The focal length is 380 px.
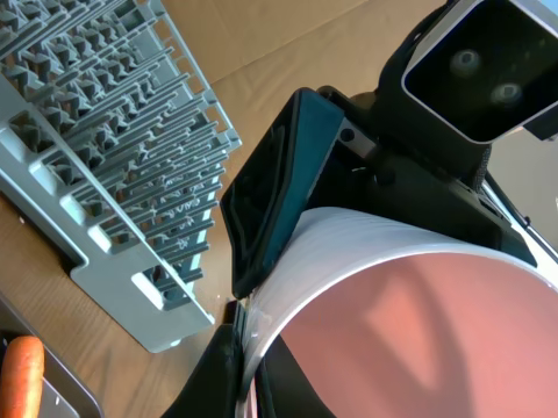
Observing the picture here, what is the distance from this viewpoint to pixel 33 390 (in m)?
0.277

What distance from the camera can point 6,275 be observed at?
31.9 cm

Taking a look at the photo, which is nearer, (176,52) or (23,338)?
(23,338)

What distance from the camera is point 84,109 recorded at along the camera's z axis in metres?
0.491

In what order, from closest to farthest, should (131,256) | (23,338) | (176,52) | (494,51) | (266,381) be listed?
(266,381) → (494,51) → (23,338) → (131,256) → (176,52)

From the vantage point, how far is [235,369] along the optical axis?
7.3 cm

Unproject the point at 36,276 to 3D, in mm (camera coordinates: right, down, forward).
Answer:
(-237, 67, 348)

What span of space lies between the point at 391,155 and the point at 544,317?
7.6 cm

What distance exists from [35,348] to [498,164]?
3.882m

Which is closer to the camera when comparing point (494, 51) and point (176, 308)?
point (494, 51)

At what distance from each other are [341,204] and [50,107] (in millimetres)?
411

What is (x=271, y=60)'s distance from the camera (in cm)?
84.0

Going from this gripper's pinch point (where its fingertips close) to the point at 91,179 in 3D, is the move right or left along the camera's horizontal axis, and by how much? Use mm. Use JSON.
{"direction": "left", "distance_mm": 161}

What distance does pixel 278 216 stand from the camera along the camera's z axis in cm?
11.3

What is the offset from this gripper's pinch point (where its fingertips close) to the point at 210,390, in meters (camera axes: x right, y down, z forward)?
(-0.002, -0.004, -0.034)

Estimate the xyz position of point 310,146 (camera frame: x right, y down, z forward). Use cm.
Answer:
(1.0, -2.1, 13.0)

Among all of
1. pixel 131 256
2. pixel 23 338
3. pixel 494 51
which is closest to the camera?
pixel 494 51

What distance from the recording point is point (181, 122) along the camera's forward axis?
683 millimetres

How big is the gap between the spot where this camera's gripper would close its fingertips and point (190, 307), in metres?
0.349

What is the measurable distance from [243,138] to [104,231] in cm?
59.4

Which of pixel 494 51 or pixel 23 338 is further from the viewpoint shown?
pixel 23 338

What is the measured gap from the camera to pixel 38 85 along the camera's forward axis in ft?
1.384

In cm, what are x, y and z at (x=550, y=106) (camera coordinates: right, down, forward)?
(9.0, -3.4, 13.2)

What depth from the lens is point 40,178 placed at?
0.322 meters

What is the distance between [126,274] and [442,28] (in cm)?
36.2

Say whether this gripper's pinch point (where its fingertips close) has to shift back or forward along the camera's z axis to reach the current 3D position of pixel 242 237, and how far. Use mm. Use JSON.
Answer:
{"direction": "forward", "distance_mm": 38}

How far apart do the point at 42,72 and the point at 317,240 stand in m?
0.483
